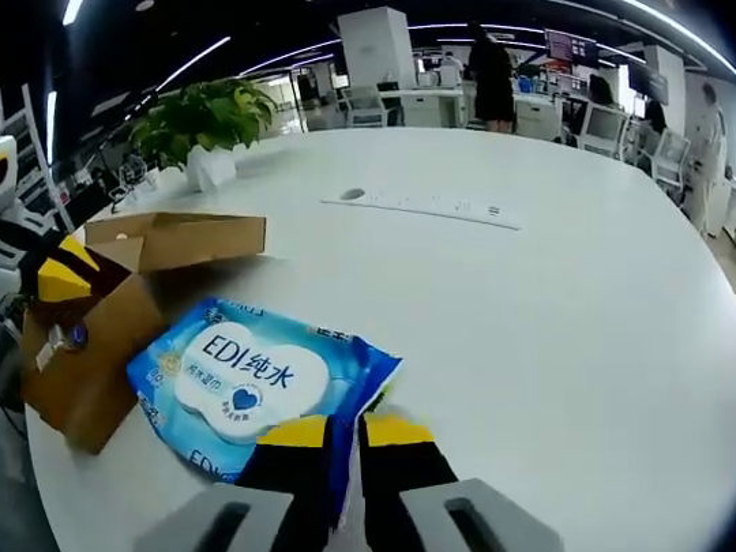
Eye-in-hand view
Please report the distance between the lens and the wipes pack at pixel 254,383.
0.144 m.
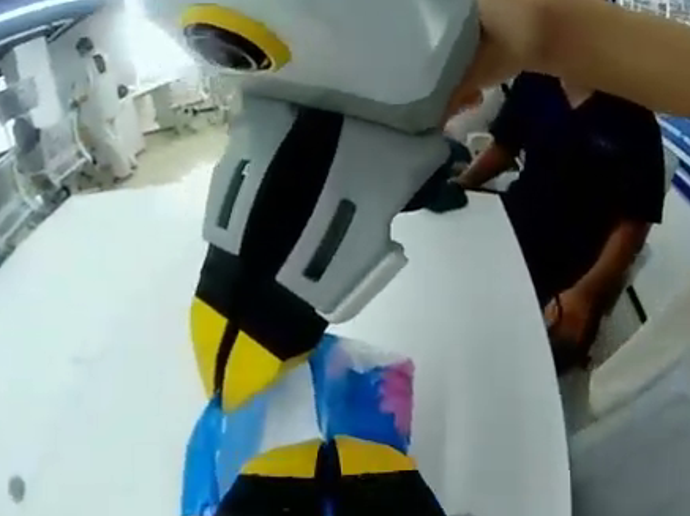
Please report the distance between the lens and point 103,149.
2.604 m.
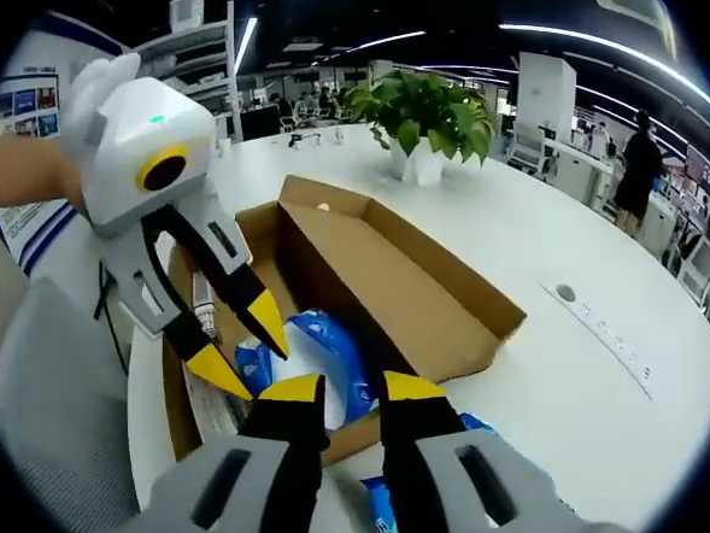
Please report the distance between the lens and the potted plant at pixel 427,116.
0.459 m.
